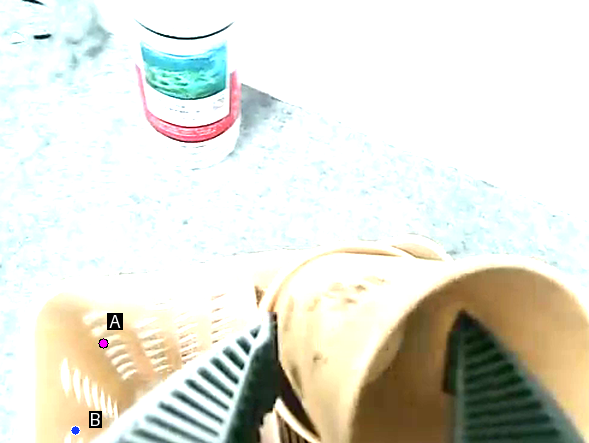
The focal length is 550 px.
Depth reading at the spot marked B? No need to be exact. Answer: Roughly 21cm.
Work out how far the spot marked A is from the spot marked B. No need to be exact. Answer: Roughly 4cm.
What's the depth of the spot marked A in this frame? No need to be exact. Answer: Roughly 23cm.
